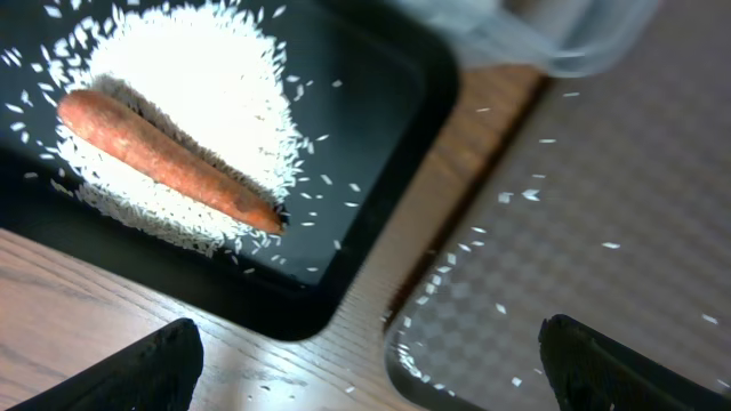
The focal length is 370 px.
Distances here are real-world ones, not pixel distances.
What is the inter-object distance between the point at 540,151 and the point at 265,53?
0.180 m

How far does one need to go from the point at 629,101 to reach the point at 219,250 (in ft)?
0.920

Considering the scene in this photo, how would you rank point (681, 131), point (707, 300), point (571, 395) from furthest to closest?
1. point (707, 300)
2. point (681, 131)
3. point (571, 395)

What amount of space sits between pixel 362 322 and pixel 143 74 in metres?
0.206

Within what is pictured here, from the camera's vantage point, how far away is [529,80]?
230 millimetres

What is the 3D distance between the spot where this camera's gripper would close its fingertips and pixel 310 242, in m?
0.150

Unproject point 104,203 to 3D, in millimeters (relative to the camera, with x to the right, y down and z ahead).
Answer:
(-158, -1, 220)

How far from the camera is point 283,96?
0.707 feet

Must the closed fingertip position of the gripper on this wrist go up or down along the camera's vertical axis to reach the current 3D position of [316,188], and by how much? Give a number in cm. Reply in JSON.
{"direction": "up", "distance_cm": 4.4}

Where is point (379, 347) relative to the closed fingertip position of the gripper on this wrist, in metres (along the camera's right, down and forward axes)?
(0.009, 0.069, 0.173)

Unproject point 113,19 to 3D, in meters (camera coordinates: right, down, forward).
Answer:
(-0.137, -0.100, 0.198)

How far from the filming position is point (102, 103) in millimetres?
187

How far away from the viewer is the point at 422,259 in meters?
0.255

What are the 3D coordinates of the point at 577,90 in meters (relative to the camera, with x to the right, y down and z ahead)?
(0.132, -0.073, 0.232)

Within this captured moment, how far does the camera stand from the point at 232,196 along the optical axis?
21.0 centimetres

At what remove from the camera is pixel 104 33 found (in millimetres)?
199

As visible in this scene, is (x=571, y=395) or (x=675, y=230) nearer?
(x=571, y=395)

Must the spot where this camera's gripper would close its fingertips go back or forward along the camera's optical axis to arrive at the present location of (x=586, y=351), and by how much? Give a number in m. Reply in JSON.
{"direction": "back", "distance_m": 0.021}

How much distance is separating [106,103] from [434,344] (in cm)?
25.1

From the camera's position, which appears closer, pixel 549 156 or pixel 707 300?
pixel 549 156

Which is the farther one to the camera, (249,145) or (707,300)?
(707,300)

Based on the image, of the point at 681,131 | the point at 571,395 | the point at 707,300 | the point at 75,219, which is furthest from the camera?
the point at 707,300

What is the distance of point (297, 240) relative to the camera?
0.784 ft

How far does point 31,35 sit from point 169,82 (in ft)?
0.237

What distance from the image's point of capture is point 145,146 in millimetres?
193

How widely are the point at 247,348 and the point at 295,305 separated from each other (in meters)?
0.054

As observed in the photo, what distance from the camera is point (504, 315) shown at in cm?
26.8
